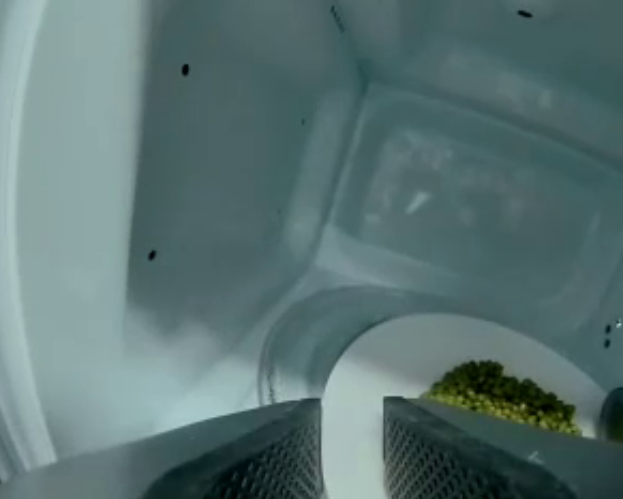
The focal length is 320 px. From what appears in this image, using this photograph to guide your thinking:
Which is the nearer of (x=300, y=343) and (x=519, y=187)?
(x=300, y=343)

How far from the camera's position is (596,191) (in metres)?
0.217

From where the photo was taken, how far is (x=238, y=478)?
0.232ft

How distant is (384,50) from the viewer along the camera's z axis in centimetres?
18.7

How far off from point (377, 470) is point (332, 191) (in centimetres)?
22.3

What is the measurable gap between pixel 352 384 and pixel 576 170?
26.4 cm

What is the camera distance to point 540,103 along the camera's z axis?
0.599ft

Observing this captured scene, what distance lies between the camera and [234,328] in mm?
165

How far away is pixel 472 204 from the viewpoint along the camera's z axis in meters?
0.259

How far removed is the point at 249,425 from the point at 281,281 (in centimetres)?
14.2

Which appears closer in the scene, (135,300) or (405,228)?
(135,300)

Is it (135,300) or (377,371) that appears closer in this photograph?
(135,300)

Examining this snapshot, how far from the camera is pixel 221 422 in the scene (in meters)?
0.093

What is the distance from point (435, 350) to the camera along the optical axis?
13.3 cm

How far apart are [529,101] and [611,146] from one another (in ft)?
0.271

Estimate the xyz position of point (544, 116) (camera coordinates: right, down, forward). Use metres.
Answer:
(0.173, -0.101, 0.193)

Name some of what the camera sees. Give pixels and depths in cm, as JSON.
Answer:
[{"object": "white plate", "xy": [392, 382], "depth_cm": 12.3}, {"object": "turntable", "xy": [290, 354], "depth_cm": 17.1}]

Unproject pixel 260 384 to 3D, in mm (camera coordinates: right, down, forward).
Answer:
(-24, 62, 144)
